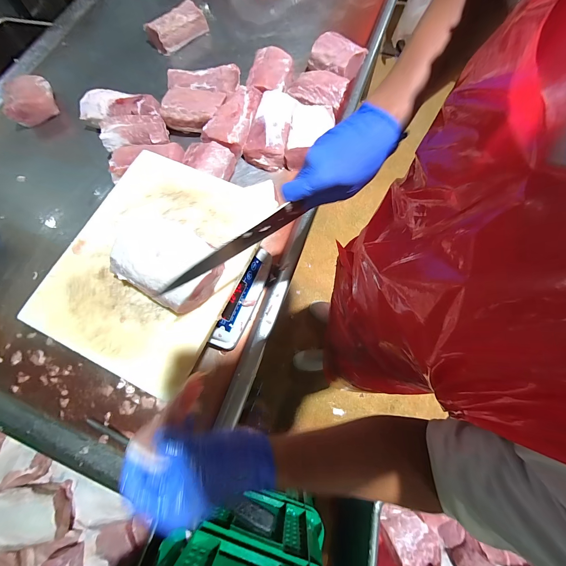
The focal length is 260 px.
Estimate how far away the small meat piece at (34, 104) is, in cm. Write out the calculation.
Opposite edges: (2, 107), (58, 107)
Physical size ≈ 17.4 cm
Apparent size = 58 − 2 = 56 px
Depth = focal length × physical size / apparent size = 260 × 17.4 / 56 = 80.8 cm
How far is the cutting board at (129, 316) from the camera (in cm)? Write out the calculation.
Opposite edges: (272, 182), (150, 395)
Physical size ≈ 43.1 cm
Apparent size = √((272 − 150)² + (395 − 182)²) = 245 px
Depth = focal length × physical size / apparent size = 260 × 43.1 / 245 = 45.7 cm
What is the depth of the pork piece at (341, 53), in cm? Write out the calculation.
Opposite edges: (312, 46), (360, 67)
Physical size ≈ 15.9 cm
Apparent size = √((360 − 312)² + (67 − 46)²) = 52 px
Depth = focal length × physical size / apparent size = 260 × 15.9 / 52 = 79.5 cm
